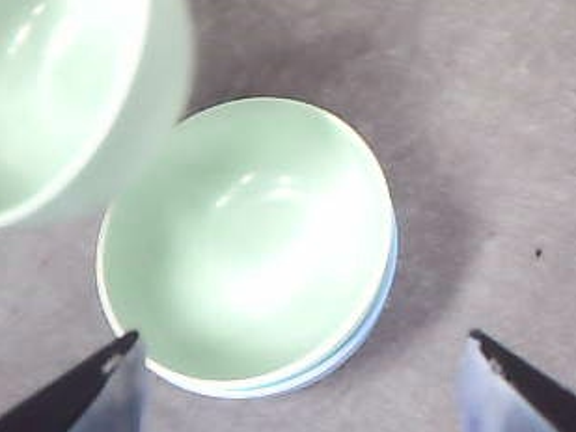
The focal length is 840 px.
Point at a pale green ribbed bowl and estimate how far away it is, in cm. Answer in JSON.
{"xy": [243, 254], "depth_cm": 42.8}
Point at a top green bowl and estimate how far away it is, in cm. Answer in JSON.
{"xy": [40, 92], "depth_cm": 41.1}
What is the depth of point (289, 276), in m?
0.420
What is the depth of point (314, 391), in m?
0.402
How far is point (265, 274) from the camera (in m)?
0.422
